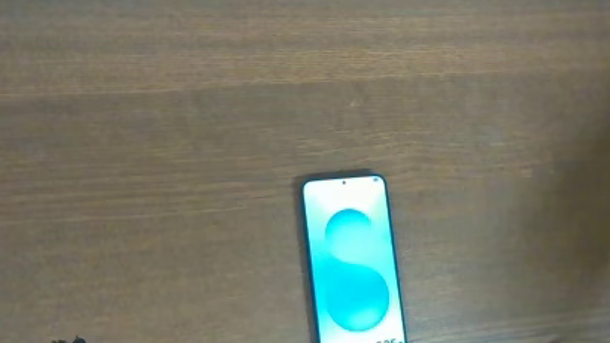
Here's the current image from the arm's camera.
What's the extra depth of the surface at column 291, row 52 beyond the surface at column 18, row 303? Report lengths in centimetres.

8.3 centimeters

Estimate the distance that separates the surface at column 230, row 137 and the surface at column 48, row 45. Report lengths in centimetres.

16.2 centimeters

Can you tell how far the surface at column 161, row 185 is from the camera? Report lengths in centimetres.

39.6 centimeters

